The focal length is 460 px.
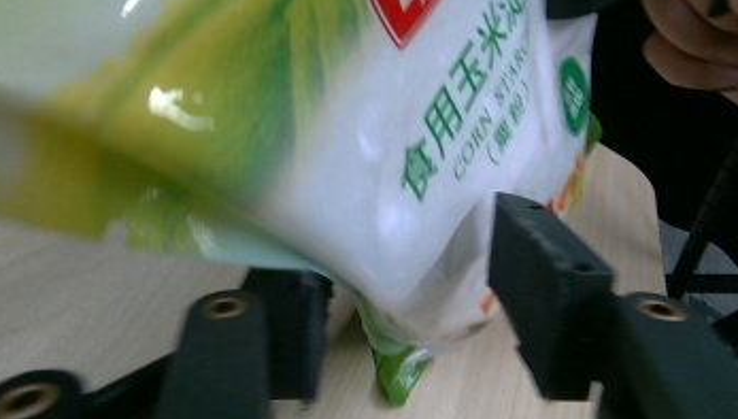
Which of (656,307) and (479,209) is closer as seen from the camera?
(656,307)

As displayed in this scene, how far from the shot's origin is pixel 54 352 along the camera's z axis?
0.446 ft

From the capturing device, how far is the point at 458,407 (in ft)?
0.566

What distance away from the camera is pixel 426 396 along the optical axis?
0.560ft

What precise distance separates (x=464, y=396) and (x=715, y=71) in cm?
17.0

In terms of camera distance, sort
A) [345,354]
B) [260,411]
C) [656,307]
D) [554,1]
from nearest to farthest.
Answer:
[260,411] < [656,307] < [554,1] < [345,354]

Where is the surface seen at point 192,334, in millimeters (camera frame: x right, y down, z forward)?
(-23, 16, 61)

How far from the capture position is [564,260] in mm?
77

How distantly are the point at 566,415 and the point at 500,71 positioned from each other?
0.148m

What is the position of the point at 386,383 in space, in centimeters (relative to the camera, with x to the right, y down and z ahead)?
(0.6, 6.1, 16.2)

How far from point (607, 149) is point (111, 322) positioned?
1.136 feet

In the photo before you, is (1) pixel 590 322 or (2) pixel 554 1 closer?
(1) pixel 590 322

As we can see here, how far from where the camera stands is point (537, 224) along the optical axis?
0.292 ft

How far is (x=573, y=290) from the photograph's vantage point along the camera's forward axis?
7.4cm

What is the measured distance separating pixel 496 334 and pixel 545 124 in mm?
104

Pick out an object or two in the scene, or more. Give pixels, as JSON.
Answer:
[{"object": "bag", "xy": [347, 105]}]

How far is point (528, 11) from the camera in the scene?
0.117m

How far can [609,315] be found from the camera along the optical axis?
0.074 metres
